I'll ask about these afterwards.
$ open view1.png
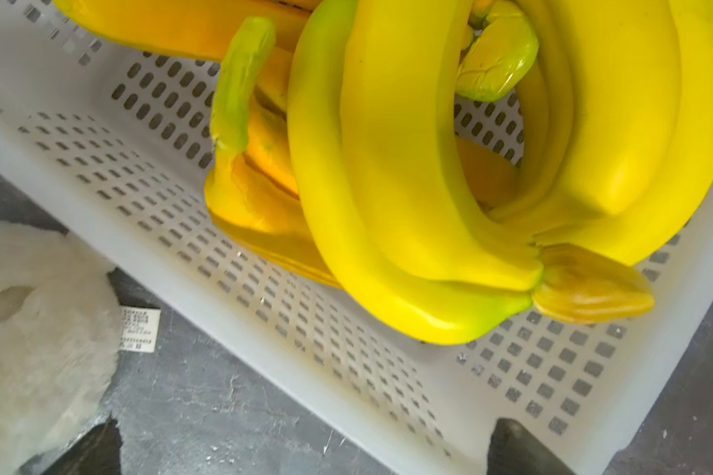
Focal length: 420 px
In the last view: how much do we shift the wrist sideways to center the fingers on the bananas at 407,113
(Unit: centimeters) Right 3.6 centimeters
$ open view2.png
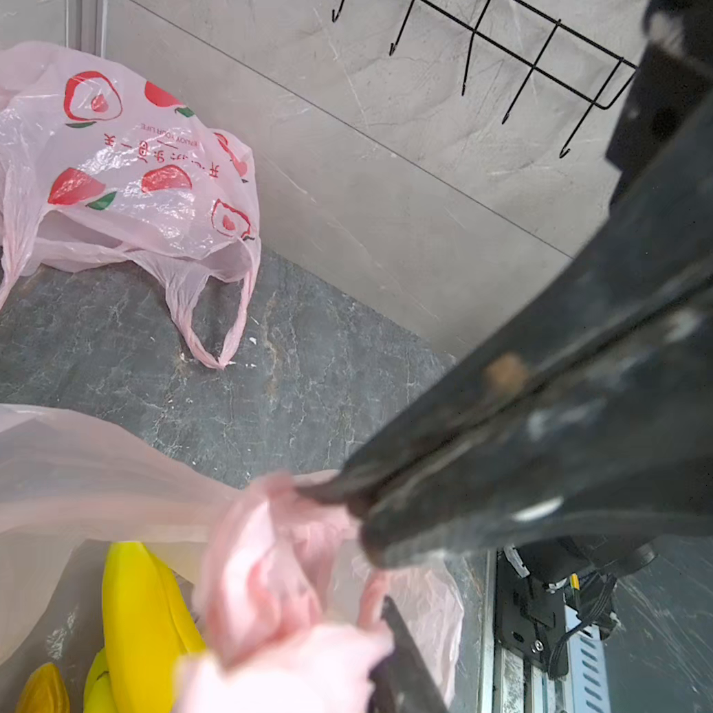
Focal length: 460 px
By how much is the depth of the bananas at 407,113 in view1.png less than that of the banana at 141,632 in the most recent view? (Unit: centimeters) 8.6 centimeters
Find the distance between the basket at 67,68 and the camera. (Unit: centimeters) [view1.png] Approx. 22.0 centimeters
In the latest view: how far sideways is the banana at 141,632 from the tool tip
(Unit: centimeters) Left 9.3 centimeters
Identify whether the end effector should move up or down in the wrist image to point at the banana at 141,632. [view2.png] Down
